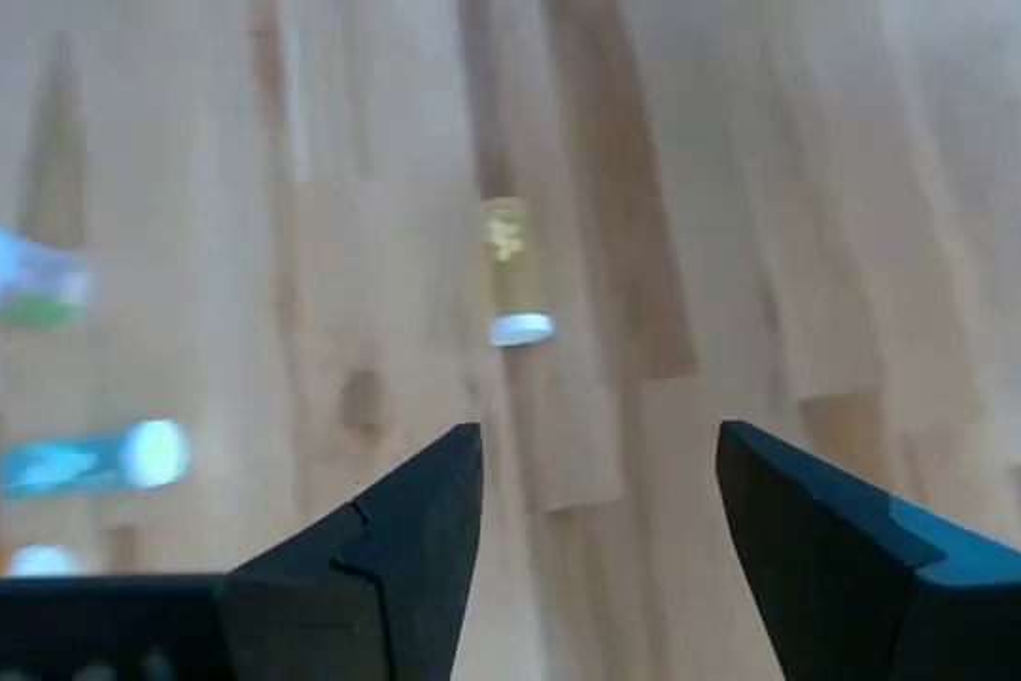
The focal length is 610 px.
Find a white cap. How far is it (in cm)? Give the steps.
Location: (155, 454)
Edges: (155, 420), (155, 485)
Span in the image = 485 − 420 = 65 px
True span ≈ 2.7 cm
Depth = focal length × true span ÷ span in the image = 610 × 2.7 ÷ 65 = 25.3 cm
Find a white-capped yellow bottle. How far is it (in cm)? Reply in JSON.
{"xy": [522, 328], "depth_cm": 26.2}
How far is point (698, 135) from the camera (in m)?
0.30
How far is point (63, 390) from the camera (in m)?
0.27
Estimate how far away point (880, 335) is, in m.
0.29
